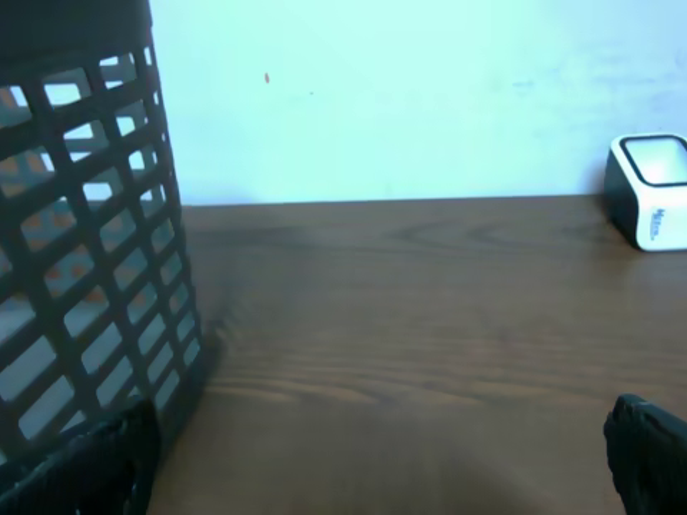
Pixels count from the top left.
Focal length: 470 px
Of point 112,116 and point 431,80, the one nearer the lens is point 112,116.
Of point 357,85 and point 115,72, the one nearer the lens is point 115,72.
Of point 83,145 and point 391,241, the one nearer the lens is point 83,145.
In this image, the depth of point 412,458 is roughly 296mm.
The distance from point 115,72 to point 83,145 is 46mm.
